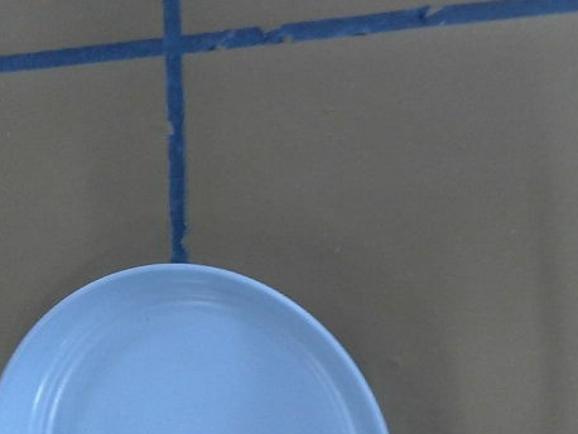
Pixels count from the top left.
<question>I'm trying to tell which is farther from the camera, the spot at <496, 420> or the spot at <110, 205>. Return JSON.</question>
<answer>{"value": "spot at <110, 205>"}</answer>
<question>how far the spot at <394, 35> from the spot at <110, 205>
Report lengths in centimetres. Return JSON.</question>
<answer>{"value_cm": 17.0}</answer>
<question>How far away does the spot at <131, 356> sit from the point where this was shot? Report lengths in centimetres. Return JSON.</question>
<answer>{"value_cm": 30.2}</answer>
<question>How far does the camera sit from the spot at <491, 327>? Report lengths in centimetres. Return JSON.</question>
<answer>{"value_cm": 27.0}</answer>
